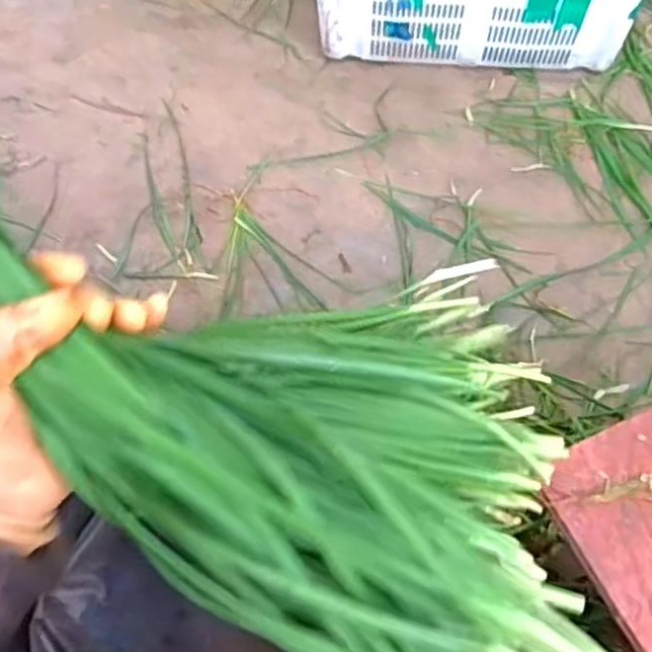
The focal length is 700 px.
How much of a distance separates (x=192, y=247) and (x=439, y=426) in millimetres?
929

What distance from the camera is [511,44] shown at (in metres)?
1.437

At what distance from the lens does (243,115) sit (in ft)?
4.720

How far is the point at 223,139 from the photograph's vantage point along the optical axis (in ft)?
4.624

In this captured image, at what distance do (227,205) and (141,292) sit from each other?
0.779 feet

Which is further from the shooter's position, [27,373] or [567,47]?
[567,47]

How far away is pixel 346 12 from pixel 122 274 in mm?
679

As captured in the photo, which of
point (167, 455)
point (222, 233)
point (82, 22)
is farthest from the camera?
point (82, 22)

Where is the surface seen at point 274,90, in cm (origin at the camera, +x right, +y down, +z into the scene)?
(-10.4, -48.1, 146.3)

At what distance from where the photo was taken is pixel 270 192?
1.326 meters

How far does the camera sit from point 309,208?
51.43 inches

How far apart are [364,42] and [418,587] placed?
1.328 meters

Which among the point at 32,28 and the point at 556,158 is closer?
the point at 556,158

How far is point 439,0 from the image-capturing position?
1358mm

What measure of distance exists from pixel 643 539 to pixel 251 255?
83.6 cm

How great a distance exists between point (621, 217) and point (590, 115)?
265 mm

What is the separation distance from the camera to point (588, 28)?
1.395 metres

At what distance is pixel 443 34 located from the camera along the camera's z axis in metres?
1.422

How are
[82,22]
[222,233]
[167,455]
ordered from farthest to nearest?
[82,22] → [222,233] → [167,455]

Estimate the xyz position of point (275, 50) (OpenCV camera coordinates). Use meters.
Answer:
(-0.107, -0.587, 1.532)

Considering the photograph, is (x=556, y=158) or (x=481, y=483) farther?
(x=556, y=158)

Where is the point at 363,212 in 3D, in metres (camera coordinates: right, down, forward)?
(0.070, -0.206, 1.296)

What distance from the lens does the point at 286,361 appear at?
371 millimetres
